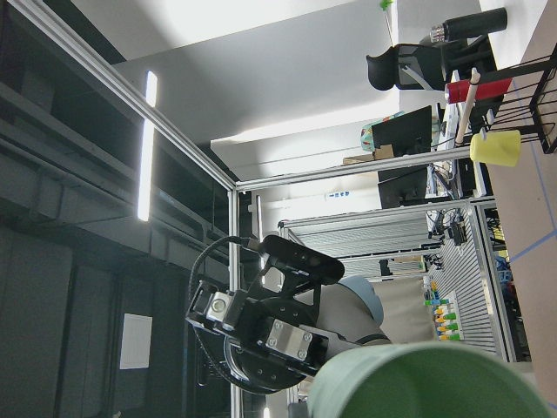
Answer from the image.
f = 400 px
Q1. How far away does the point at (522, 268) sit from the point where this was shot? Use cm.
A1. 115.2 cm

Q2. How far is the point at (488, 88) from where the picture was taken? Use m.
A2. 1.193 m

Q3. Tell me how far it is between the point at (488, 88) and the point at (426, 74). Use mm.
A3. 1896 mm

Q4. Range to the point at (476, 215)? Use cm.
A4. 184.7 cm

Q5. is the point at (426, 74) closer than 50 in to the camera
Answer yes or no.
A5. No

